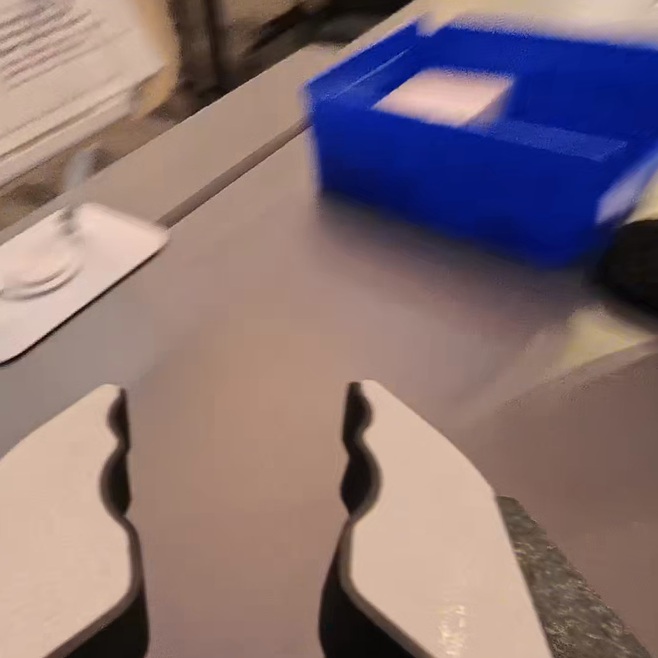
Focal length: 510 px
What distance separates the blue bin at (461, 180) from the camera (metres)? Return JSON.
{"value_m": 0.493}
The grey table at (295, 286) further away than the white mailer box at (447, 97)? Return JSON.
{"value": false}
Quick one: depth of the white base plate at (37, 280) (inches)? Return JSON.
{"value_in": 18.6}
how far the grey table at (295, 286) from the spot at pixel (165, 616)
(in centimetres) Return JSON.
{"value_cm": 30.3}
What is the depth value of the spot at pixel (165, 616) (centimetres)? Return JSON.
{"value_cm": 25.5}
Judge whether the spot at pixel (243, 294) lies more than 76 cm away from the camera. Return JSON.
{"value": false}
